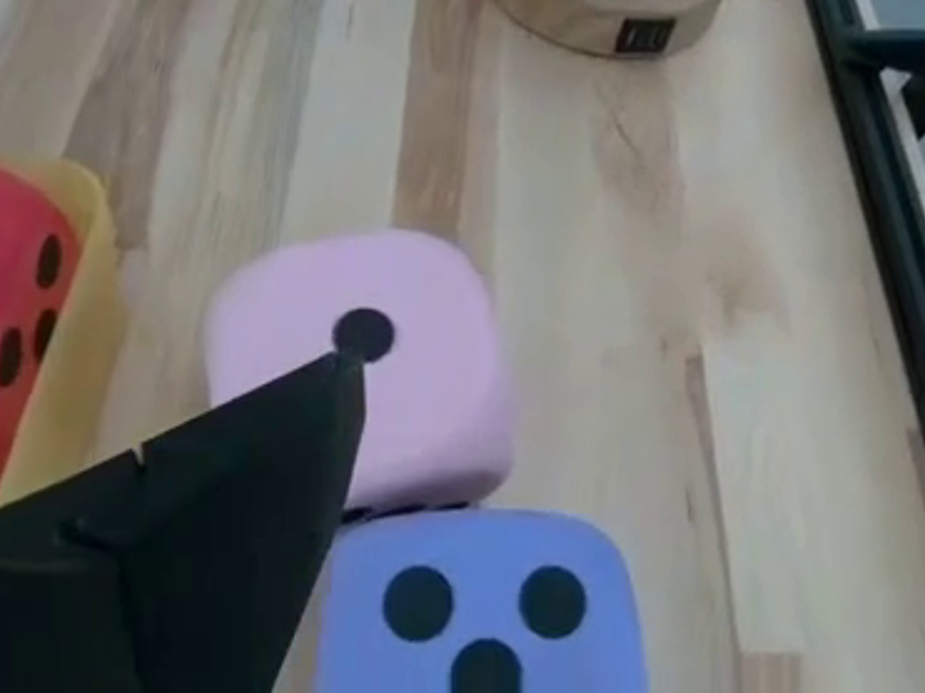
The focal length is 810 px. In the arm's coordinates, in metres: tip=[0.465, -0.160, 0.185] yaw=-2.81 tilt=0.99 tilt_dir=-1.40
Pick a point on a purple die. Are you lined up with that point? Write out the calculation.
Purple die: at (479, 594)
Going straight down, the gripper lands at: (511, 576)
Error right in the image ≈ -0.008 m
Error up in the image ≈ -0.005 m
Image right, in the arm's axes = (cos(yaw), sin(yaw)) = (cos(-2.81), sin(-2.81)) = (-0.946, -0.326)
Image up, in the arm's axes = (-sin(yaw), cos(yaw)) = (0.326, -0.946)
Move = error right × image right + error up × image up = -0.008 × (-0.946, -0.326) + (-0.005) × (0.326, -0.946) = (0.006, 0.007) m
Goal = tip + move = (0.465, -0.160) + (0.006, 0.007) = (0.471, -0.153) m
Distance to move = √(0.006² + 0.007²) = 0.009 m
Lined up (within 0.02 m)? 0.009 < 0.02, so yes
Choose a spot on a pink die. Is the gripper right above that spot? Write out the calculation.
Pink die: at (380, 295)
Going straight down, the gripper lands at: (511, 576)
Error right in the image ≈ -0.042 m
Error up in the image ≈ 0.074 m
Image right, in the arm's axes = (cos(yaw), sin(yaw)) = (cos(-2.81), sin(-2.81)) = (-0.946, -0.326)
Image up, in the arm's axes = (-sin(yaw), cos(yaw)) = (0.326, -0.946)
Move = error right × image right + error up × image up = -0.042 × (-0.946, -0.326) + 0.074 × (0.326, -0.946) = (0.064, -0.056) m
Goal = tip + move = (0.465, -0.160) + (0.064, -0.056) = (0.529, -0.216) m
Distance to move = √(0.064² + (-0.056)²) = 0.085 m
Lined up (within 0.02 m)? 0.085 ≥ 0.02, so no
